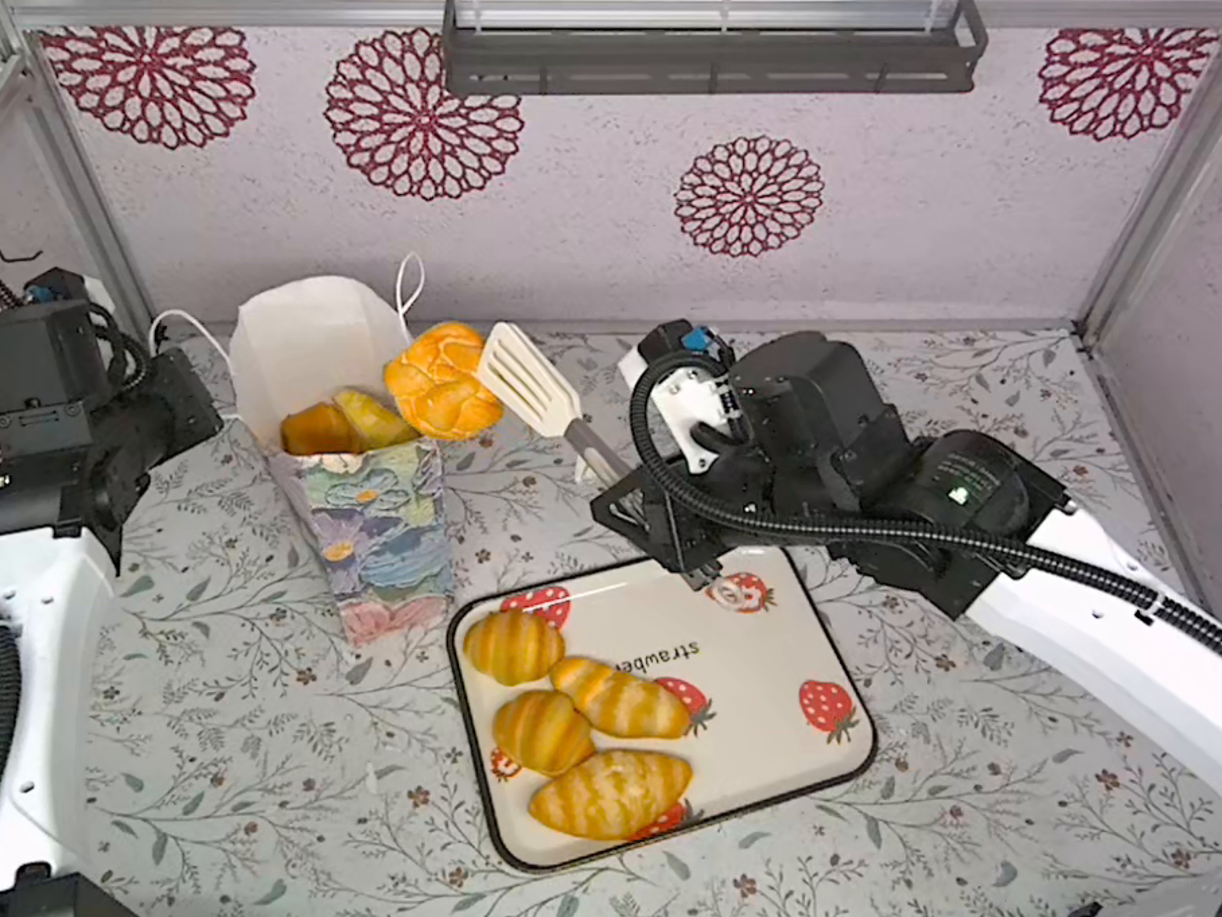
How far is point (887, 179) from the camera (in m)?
1.137
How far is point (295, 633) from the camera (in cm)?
98.2
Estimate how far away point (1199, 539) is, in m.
1.099
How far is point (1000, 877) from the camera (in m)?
0.836
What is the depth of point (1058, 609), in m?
0.456
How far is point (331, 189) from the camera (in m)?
1.127
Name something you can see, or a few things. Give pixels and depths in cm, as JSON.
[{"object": "striped roll", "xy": [638, 706], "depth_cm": 89.2}, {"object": "large oval striped loaf", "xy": [611, 793], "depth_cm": 83.2}]
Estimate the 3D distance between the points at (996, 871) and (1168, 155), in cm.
76.5
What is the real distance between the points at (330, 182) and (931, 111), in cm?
65.9
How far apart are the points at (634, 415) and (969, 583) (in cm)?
18.8
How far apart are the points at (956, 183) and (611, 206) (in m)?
0.390
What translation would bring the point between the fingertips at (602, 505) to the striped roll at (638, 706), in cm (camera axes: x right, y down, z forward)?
3.7, 19.4, 19.6
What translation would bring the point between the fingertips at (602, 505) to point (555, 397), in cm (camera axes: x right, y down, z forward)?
-3.3, -7.5, -0.3
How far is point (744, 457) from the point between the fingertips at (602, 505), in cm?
12.9
